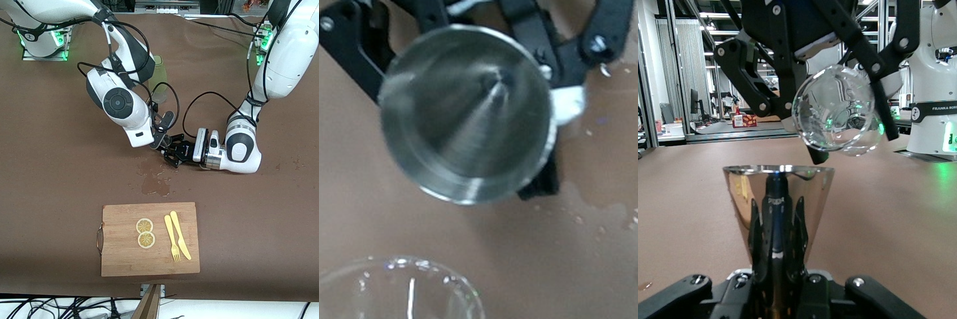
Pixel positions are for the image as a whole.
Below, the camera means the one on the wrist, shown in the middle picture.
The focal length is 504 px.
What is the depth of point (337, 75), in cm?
28.7
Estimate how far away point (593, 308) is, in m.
0.258
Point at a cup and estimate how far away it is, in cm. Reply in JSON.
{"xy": [467, 113], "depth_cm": 16.6}
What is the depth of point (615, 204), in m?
0.247
